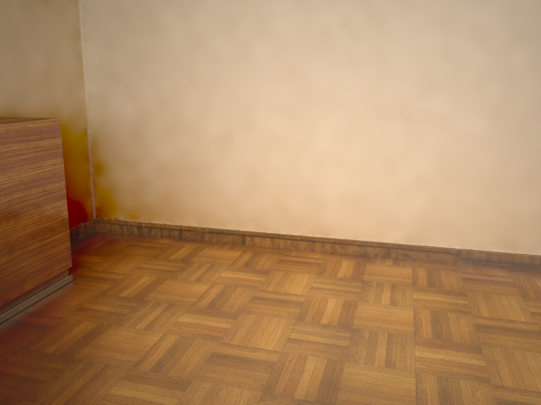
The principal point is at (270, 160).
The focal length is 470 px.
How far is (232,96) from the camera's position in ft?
9.76

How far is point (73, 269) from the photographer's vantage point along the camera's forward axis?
2733 millimetres

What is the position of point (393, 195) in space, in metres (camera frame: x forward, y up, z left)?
(2.80, -0.21, -0.74)

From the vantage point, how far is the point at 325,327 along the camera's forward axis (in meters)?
2.06

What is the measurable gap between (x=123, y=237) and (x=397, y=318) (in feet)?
6.54

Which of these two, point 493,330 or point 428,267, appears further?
point 428,267

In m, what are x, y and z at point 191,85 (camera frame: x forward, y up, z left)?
(3.04, 0.49, 0.51)

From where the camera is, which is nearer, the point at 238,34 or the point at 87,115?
the point at 238,34

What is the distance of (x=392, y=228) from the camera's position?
9.29ft

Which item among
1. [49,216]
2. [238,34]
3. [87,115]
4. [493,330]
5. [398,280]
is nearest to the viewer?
[493,330]

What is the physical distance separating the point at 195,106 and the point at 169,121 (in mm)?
213

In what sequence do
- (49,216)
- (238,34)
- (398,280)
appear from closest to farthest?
(49,216)
(398,280)
(238,34)

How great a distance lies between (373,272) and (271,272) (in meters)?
0.58

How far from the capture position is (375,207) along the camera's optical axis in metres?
2.84

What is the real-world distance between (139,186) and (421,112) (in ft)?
6.37

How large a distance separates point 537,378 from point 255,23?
2270mm

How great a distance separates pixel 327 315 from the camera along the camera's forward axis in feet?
7.11

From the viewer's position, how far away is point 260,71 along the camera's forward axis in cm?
290

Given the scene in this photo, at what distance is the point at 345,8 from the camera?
2699 millimetres

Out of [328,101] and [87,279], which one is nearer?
[87,279]

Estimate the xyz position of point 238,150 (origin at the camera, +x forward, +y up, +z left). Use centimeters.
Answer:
(302, 7, 21)

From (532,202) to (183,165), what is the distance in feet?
6.99

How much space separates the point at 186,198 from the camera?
10.5 feet
